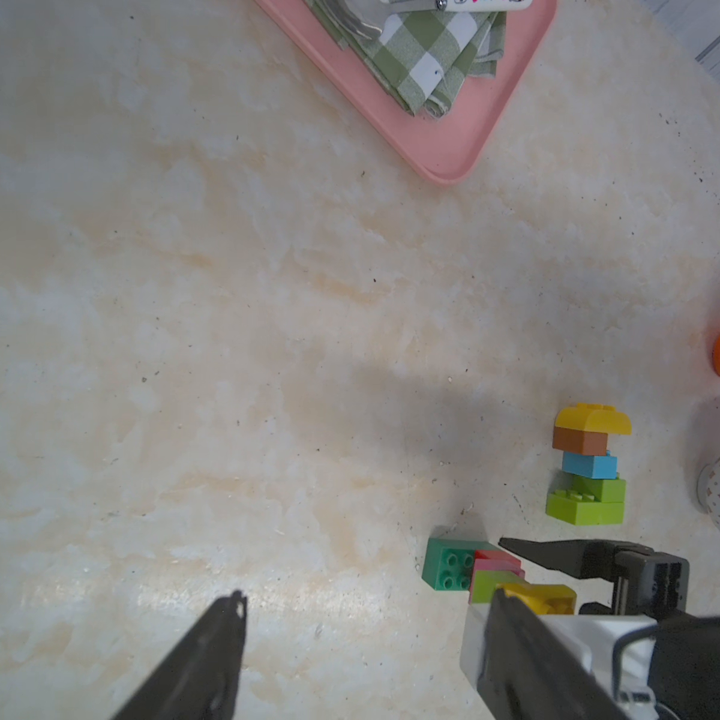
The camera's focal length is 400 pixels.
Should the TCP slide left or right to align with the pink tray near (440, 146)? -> right
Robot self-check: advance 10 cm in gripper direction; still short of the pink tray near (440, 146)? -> yes
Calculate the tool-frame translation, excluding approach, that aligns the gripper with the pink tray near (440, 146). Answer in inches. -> right: 2.5; up: 3.9
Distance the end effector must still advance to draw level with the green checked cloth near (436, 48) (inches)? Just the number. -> 11.6
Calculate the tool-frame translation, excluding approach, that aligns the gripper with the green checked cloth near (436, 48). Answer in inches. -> right: 2.2; up: 6.2
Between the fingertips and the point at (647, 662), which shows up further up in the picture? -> the fingertips
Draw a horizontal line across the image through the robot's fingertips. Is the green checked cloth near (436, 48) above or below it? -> above
